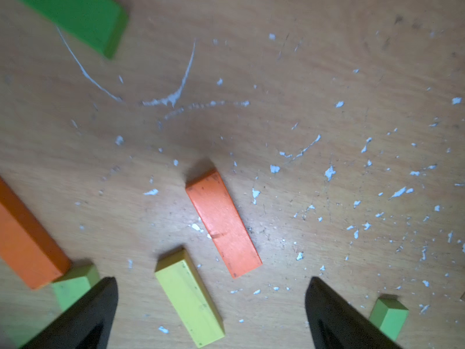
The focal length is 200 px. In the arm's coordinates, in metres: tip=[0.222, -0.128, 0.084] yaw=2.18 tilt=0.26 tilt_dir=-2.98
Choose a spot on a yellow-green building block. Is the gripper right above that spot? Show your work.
Yellow-green building block: pixel (178, 275)
Where the gripper would land: (196, 216)
Error right in the image ≈ -0.017 m
Error up in the image ≈ -0.044 m
Image right, in the arm's axes = (cos(yaw), sin(yaw)) = (cos(2.18), sin(2.18)) = (-0.572, 0.820)
Image up, in the arm's axes = (-sin(yaw), cos(yaw)) = (-0.820, -0.572)
Move = error right × image right + error up × image up = -0.017 × (-0.572, 0.820) + (-0.044) × (-0.820, -0.572) = (0.046, 0.011) m
New position = tip + move = (0.222, -0.128) + (0.046, 0.011) = (0.268, -0.117) m
Length of the move = √(0.046² + 0.011²) = 0.047 m
Lined up (within 0.02 m)? 0.047 ≥ 0.02, so no
